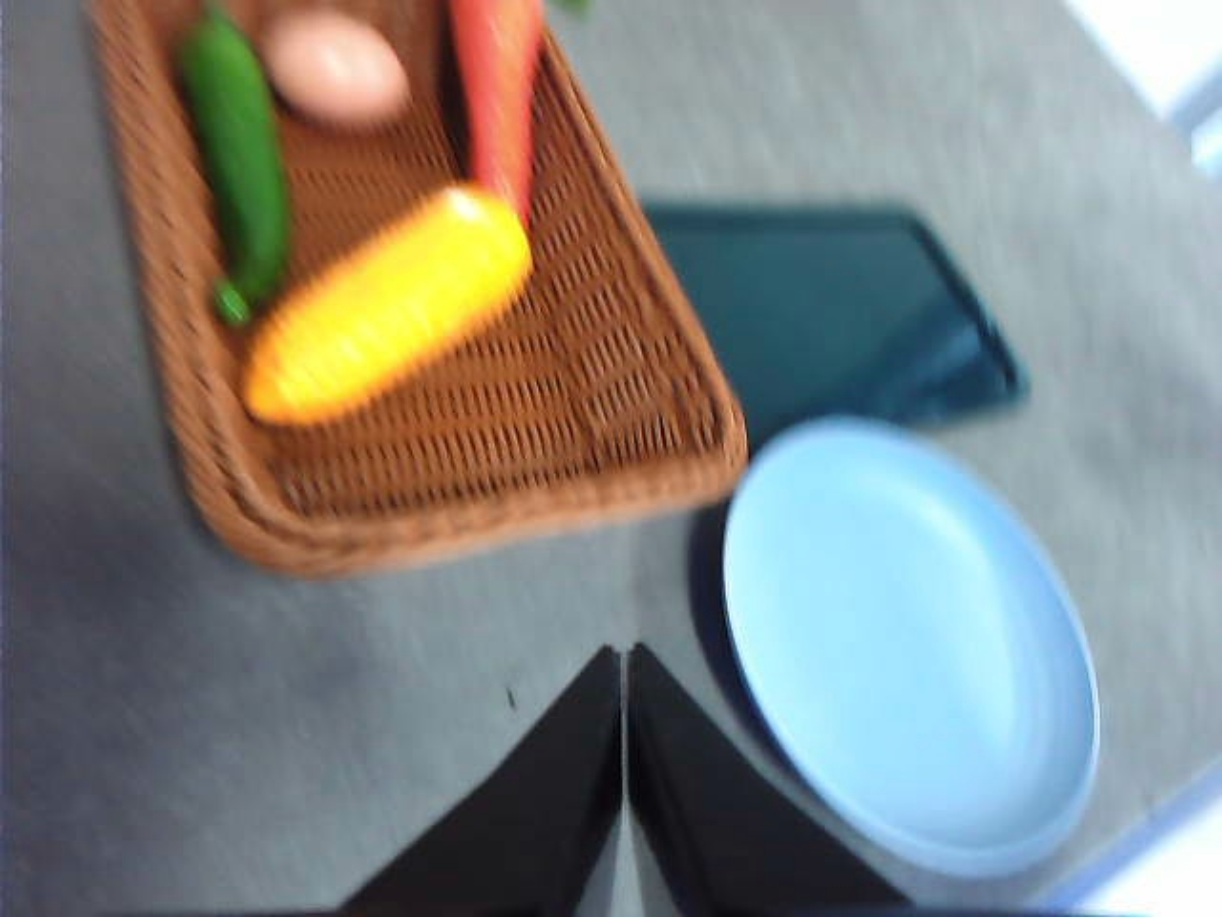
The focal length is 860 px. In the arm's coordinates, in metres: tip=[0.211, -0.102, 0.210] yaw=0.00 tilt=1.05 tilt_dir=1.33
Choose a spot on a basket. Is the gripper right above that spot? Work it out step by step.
Basket: at (631, 409)
Where the gripper would land: (391, 910)
Gap right in the picture ~ 0.063 m
Gap up in the picture ~ 0.186 m
Picture right, in the arm's axes = (cos(yaw), sin(yaw)) = (cos(0.00), sin(0.00)) = (1.000, 0.000)
Picture up, in the arm's axes = (-sin(yaw), cos(yaw)) = (0.000, 1.000)
Move = gap right * picture right + gap up * picture up = 0.063 * (1.000, 0.000) + 0.186 * (0.000, 1.000) = (0.063, 0.186) m
Goal = tip + move = (0.211, -0.102) + (0.063, 0.186) = (0.274, 0.084) m
Length of the move = sqrt(0.063**2 + 0.186**2) = 0.196 m
Lined up (within 0.02 m)? 0.196 >= 0.02, so no
